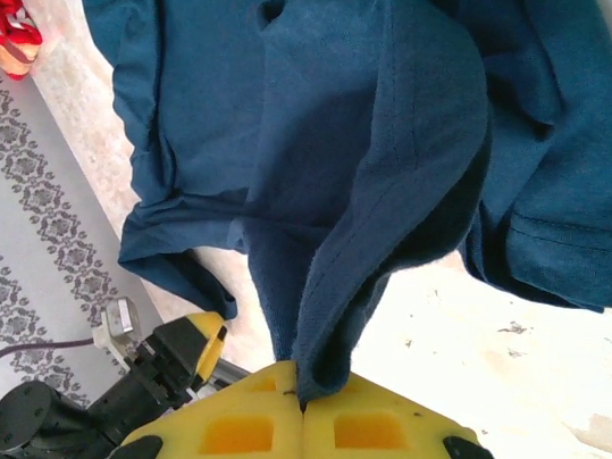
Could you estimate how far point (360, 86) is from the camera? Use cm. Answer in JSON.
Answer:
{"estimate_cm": 19}
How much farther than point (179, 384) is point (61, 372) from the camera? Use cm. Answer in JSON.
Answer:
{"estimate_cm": 35}
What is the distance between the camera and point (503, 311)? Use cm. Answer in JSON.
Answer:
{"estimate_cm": 21}
